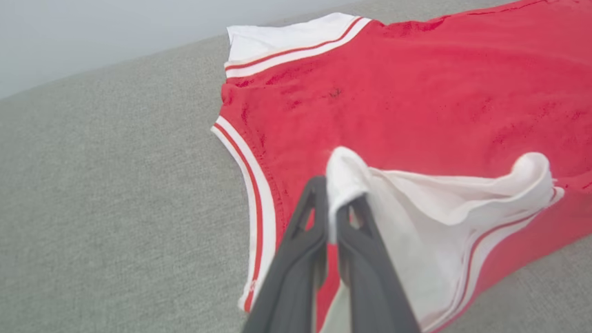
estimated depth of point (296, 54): 0.337 m
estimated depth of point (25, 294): 0.238 m
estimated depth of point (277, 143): 0.273 m
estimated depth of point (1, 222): 0.283 m
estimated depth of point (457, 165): 0.234 m
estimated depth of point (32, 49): 0.568 m
